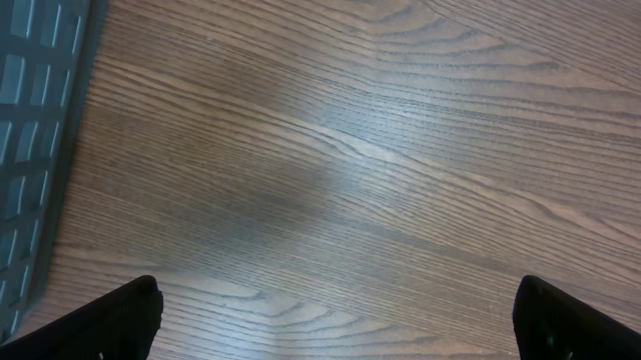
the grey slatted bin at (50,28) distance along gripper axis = 14 centimetres
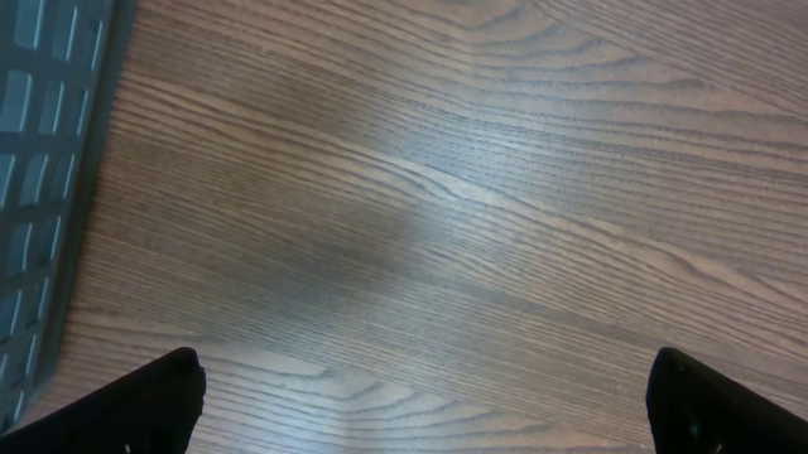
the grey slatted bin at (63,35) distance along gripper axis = 14 centimetres
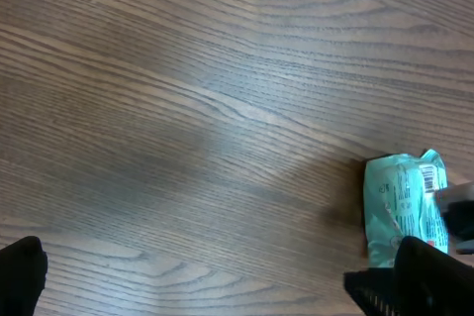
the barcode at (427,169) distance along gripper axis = 17 centimetres
